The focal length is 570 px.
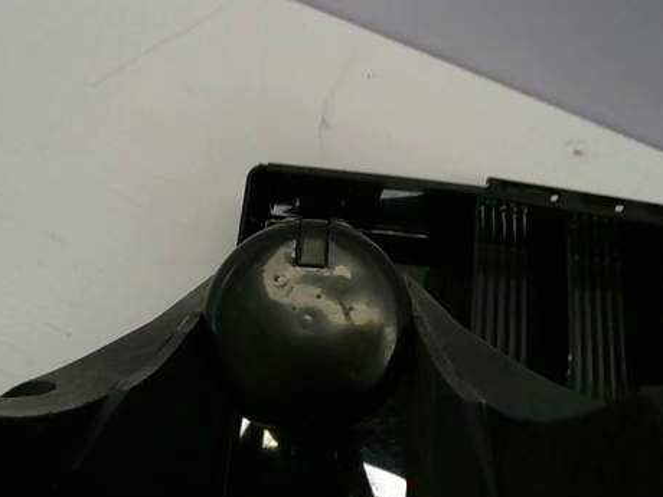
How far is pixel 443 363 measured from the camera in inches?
3.51

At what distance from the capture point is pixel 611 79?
0.273 meters

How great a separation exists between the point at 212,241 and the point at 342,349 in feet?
0.521

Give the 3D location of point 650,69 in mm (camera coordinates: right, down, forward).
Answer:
(150, -84, 259)

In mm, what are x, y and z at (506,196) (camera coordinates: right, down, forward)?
(69, -21, 221)

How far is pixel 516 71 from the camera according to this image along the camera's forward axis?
0.293 meters

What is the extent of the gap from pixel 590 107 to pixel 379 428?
0.198 m

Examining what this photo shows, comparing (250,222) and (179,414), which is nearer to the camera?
(179,414)

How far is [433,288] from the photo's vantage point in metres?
0.252

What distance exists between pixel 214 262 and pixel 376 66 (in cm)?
13.8

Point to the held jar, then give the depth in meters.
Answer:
[309,320], 0.115 meters

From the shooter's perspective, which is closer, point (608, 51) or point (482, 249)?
point (482, 249)

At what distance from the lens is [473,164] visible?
0.283 metres

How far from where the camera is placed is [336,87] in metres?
0.295

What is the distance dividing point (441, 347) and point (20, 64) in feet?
0.939

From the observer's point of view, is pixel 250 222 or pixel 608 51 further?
pixel 608 51

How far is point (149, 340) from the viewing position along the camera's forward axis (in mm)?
99

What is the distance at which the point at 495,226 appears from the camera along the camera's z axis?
9.02 inches
